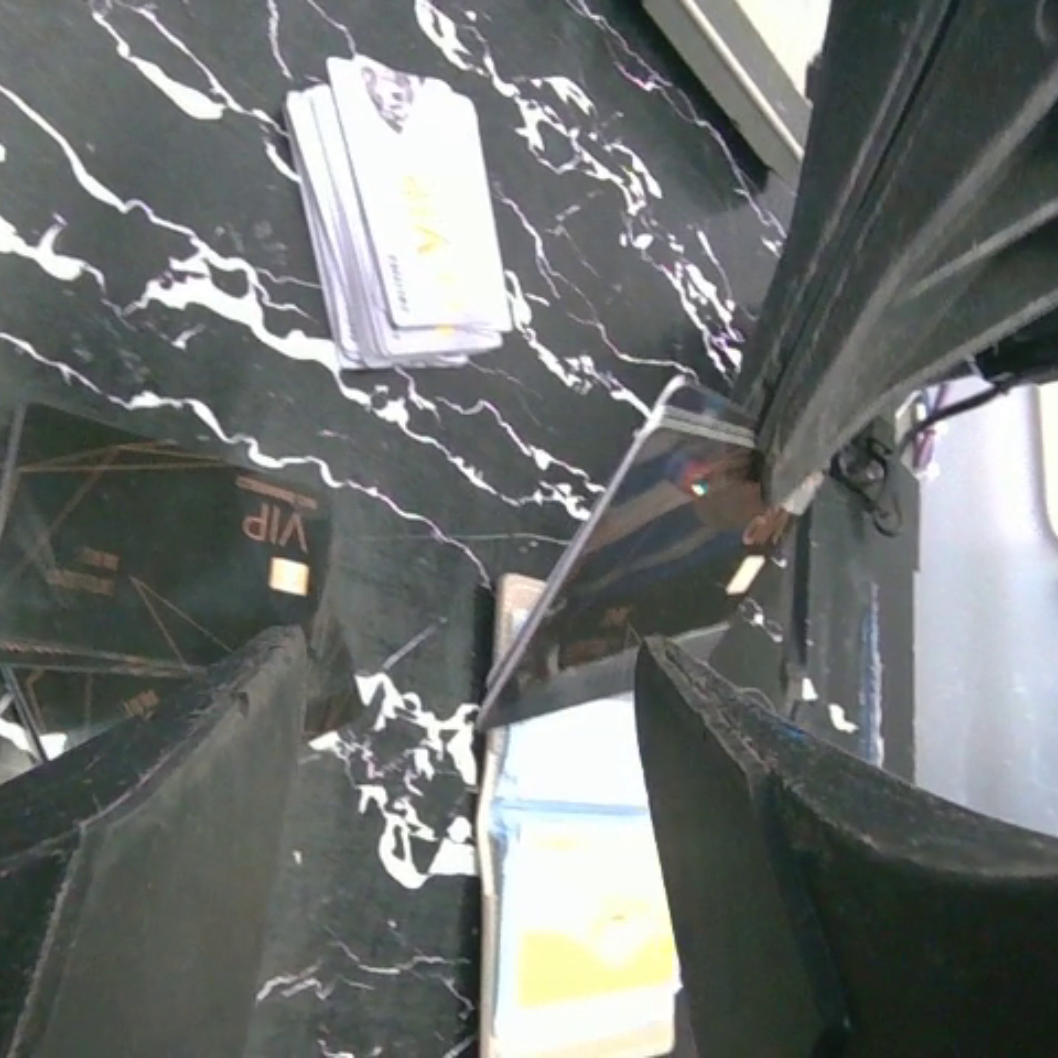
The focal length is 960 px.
<question>If the white VIP credit card at (408, 120) is nudged a bit to the right in the camera view, does the horizontal gap between it and the thin credit card at (155, 560) shrink?</question>
<answer>No.</answer>
<question>If the white VIP credit card at (408, 120) slid into the thin credit card at (155, 560), which way would the thin credit card at (155, 560) get knocked from the camera's view, left or right?</question>
<answer>Left.</answer>
<question>Sweeping upward from the bottom border of the picture, would the white VIP credit card at (408, 120) be reached after the thin credit card at (155, 560)?</question>
<answer>Yes.</answer>
